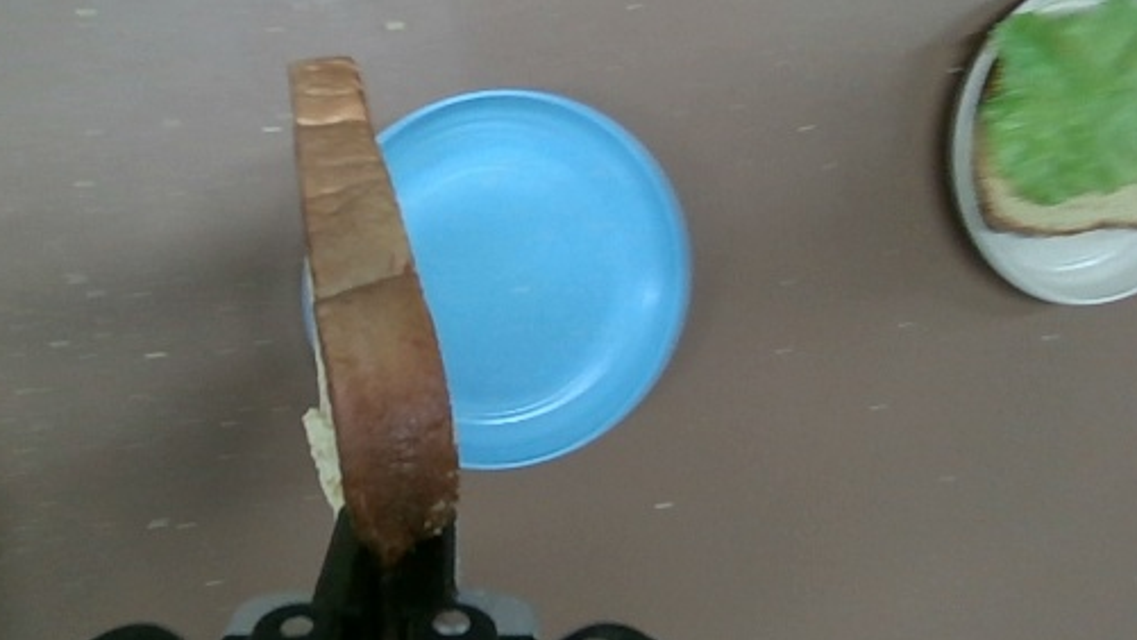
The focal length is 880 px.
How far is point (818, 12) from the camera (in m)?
0.495
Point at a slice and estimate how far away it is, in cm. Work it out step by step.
Location: (375, 327)
Edges: (313, 316), (425, 301)
Apparent span = √((425 - 313)² + (316 - 301)²) = 113 px
True span ≈ 1.8 cm
Depth = focal length · true span / apparent span = 880 · 1.8 / 113 = 14.0 cm
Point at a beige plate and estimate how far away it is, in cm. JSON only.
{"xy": [1081, 271], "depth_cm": 53.7}
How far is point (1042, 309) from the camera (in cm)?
55.1
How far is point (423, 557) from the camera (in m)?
0.139
